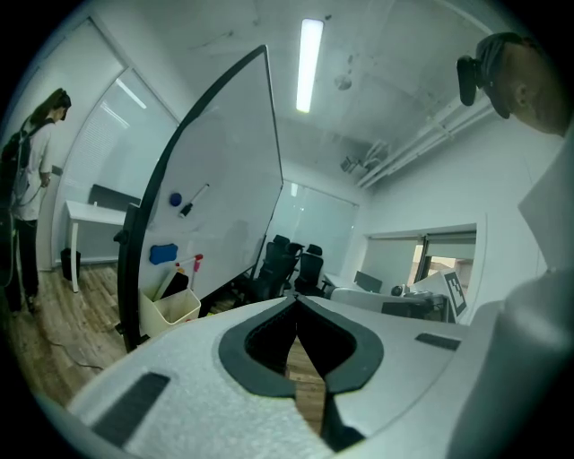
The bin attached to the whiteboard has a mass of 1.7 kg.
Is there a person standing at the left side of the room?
Yes, there is.

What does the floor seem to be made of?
Wood or wood-look planks

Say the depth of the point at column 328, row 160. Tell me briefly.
Along the camera's viewing axis, the point at column 328, row 160 is 295 centimeters out.

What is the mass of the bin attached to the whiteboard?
1.7 kg

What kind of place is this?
An office or meeting room

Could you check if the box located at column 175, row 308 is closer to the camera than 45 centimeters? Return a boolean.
true

